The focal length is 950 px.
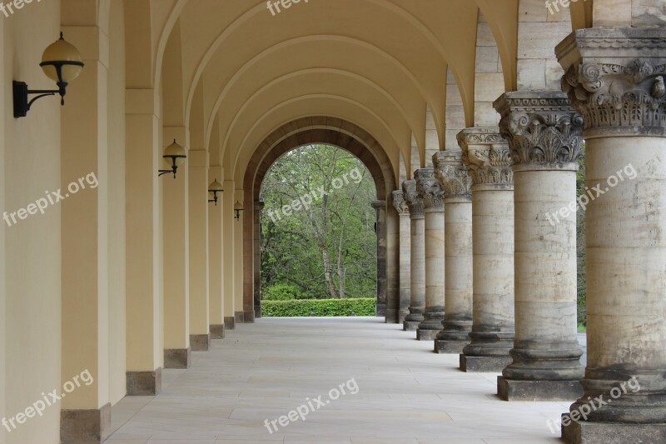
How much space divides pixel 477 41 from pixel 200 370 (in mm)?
7431

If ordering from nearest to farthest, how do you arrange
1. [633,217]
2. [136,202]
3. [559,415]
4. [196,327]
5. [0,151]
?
[0,151] < [633,217] < [559,415] < [136,202] < [196,327]

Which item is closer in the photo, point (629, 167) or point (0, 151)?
point (0, 151)

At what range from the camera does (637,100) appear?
9.14 metres

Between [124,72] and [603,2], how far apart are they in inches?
268

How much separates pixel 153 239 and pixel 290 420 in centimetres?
374

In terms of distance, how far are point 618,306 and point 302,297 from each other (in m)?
47.5

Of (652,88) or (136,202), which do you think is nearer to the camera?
(652,88)

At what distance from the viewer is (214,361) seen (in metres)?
18.2

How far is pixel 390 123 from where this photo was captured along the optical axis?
29.3m

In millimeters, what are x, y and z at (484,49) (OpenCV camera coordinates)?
(2574, -2919, 16062)

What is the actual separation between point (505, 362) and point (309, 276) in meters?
40.2

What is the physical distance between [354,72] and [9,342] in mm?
18286

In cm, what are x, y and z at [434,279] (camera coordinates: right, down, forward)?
(249, 140, 2312)

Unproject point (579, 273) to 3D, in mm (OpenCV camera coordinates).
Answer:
(10028, 2104, 38656)

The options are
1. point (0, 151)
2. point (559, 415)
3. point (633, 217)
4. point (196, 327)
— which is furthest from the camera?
point (196, 327)

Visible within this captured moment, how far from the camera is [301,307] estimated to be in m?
45.3

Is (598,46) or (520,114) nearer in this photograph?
(598,46)

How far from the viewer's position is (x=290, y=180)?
53.6 m

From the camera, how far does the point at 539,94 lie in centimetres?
1275

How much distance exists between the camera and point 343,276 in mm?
55156

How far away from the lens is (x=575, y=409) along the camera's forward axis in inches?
364

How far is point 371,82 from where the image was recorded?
24812 mm
